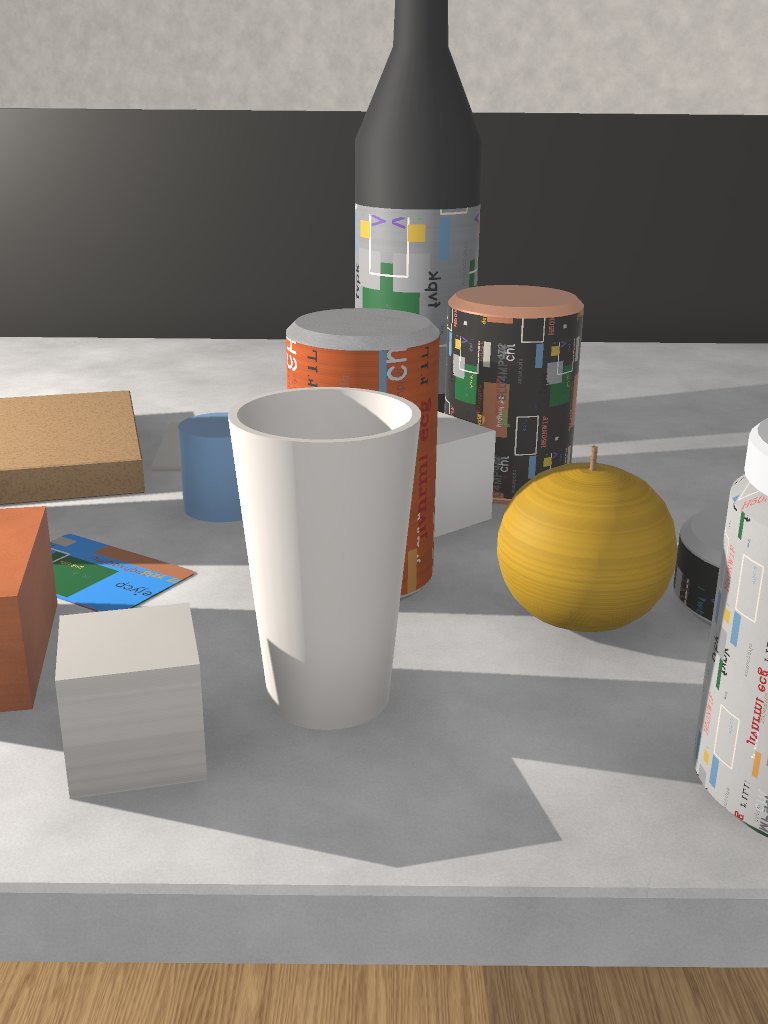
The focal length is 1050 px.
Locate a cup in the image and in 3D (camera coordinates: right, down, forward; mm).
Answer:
(326, 543), at (-19, 10, 345)

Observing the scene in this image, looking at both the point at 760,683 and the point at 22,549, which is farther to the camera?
the point at 22,549

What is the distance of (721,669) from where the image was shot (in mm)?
325

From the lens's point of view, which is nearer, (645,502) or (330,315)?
(645,502)

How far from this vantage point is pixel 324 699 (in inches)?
14.70

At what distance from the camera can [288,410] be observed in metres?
0.385

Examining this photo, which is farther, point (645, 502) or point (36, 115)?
point (36, 115)

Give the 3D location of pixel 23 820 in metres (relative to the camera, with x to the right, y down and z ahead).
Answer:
(-0.114, 0.097, 0.332)

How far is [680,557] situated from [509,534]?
87mm

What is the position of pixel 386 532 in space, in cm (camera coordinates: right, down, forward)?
(0.1, 0.7, 35.3)

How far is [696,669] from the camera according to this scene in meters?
0.421

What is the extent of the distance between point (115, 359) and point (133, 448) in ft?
1.009

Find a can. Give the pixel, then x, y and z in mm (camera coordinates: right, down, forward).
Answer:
(516,375), at (70, -72, 555)

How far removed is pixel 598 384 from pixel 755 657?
541mm

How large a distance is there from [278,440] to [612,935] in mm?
180

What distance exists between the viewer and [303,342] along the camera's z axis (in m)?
0.432

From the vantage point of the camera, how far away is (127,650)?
34.3 centimetres

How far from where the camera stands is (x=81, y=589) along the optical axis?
1.580ft

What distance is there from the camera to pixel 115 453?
23.53 inches
